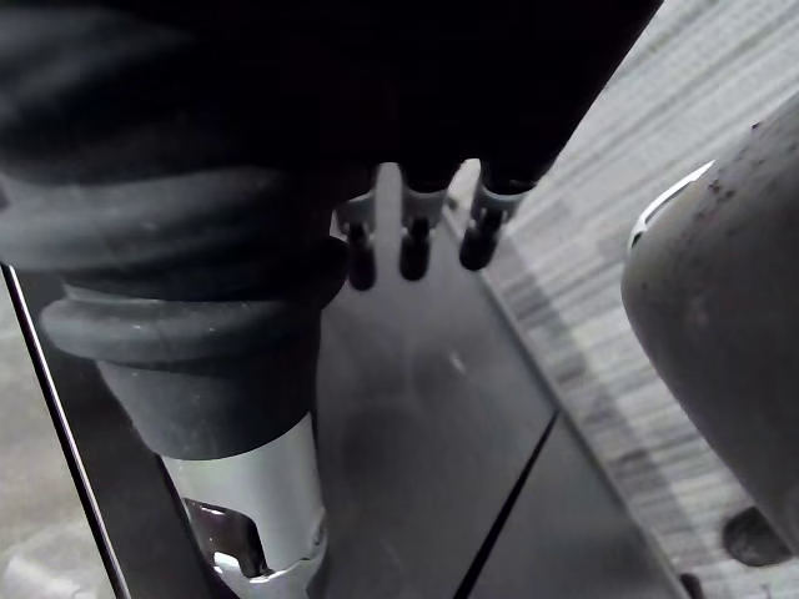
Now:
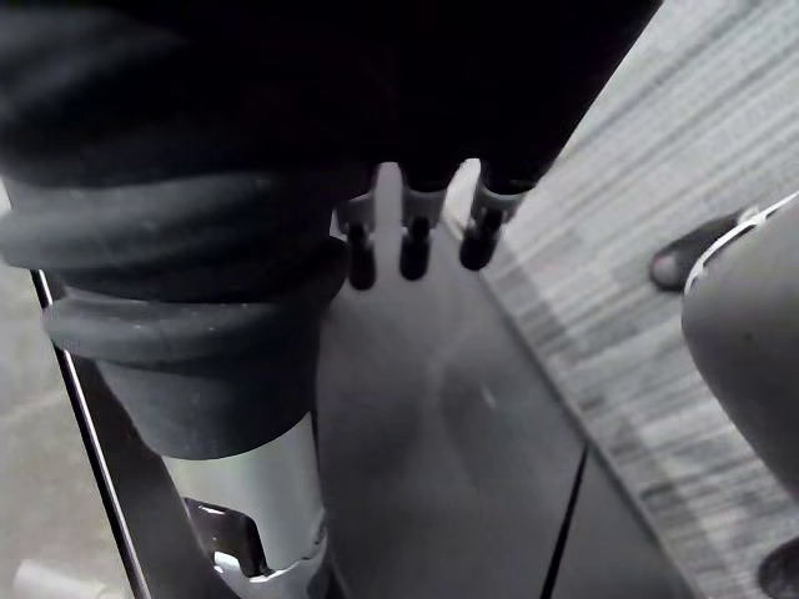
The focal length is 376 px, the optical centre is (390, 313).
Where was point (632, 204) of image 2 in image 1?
[620, 175]
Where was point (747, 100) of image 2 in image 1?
[739, 69]
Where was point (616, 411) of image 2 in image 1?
[594, 381]
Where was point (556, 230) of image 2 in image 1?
[544, 201]
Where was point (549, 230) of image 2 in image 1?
[538, 201]
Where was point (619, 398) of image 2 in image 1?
[598, 369]
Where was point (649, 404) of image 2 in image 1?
[627, 374]
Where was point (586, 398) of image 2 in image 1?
[565, 370]
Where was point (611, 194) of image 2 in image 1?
[600, 164]
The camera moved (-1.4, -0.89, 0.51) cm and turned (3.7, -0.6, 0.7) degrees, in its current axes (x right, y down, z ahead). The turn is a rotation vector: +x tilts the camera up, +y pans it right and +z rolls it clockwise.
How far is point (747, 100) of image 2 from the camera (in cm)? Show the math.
Same point in image 1: (739, 69)
Lens distortion: too large to triangulate
Depth ~ 43.6 cm
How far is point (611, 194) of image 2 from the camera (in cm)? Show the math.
Same point in image 1: (600, 164)
Lens distortion: small
Corrected for the turn = (600, 164) rotated by (-3.7, 0.6, -0.7) degrees = (599, 188)
Shift in x = 599 - 611 = -12 px
Pixels from centre = 599 - 390 = 209 px
Depth = (focal length * move right - pixels from centre * move ahead) / shift = (376 * (-1.4) - 209 * 0.51) / (-12) = (-526.4 - 106.59) / (-12) = -632.99 / (-12) = 52.7 cm
